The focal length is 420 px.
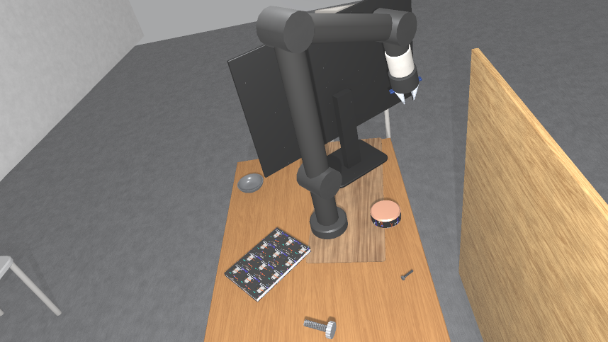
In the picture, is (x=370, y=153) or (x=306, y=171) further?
(x=370, y=153)

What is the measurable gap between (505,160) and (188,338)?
63.94 inches

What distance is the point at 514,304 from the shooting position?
1.294 meters

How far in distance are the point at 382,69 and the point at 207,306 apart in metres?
1.488

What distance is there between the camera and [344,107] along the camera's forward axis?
1276 millimetres

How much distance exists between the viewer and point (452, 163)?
8.610ft

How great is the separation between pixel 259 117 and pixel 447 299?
1311 millimetres

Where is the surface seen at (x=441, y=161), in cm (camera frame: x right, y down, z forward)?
(85.8, -5.8, 266.0)

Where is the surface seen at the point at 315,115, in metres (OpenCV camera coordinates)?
(0.027, -0.130, 0.984)

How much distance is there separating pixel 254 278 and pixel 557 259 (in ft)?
2.392

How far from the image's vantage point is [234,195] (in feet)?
4.707

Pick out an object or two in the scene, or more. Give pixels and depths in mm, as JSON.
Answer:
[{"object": "can", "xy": [385, 214], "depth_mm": 1186}, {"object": "bowl", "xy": [250, 183], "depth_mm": 1465}, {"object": "bolt", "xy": [322, 327], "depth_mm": 968}, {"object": "book", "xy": [267, 263], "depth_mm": 1157}]

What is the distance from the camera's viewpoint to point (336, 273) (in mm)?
1107

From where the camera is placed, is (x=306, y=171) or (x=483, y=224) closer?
(x=306, y=171)

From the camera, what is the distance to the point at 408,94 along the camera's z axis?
57.14 inches

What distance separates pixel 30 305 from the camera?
2376 millimetres

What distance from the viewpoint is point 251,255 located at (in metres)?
1.191

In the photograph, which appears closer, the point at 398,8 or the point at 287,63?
the point at 287,63
